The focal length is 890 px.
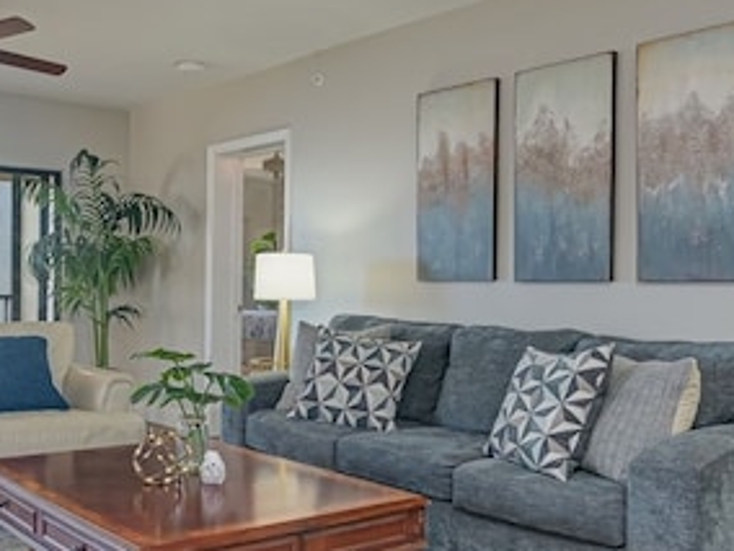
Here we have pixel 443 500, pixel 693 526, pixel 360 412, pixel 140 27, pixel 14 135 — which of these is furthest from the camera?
pixel 14 135

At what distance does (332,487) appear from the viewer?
2805 mm

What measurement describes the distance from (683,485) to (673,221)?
142cm

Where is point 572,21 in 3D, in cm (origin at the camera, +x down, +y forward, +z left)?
(-117, 423, -93)

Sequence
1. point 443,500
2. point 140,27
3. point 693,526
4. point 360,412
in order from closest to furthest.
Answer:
point 693,526 → point 443,500 → point 360,412 → point 140,27

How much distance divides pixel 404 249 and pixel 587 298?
3.90ft

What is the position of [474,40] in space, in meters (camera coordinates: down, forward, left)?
(-1.22, 4.66, -0.54)

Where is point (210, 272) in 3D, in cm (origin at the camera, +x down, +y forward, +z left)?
(-2, 649, 117)

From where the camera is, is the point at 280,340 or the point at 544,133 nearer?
the point at 544,133

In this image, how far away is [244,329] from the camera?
6828 millimetres

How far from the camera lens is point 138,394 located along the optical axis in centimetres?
356

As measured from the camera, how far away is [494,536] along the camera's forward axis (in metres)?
3.24

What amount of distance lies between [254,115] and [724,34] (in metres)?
3.25

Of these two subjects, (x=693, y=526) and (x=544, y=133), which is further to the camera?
(x=544, y=133)

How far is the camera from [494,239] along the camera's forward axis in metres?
4.52

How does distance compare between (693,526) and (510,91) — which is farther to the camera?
(510,91)

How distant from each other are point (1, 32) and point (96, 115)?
3.43 meters

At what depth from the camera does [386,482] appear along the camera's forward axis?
3630 mm

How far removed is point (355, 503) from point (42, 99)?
529cm

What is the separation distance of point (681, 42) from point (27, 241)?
16.7 feet

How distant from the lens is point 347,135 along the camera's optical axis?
5.38 meters

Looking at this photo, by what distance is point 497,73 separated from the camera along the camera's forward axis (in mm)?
4551

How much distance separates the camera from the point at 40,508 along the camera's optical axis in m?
2.58
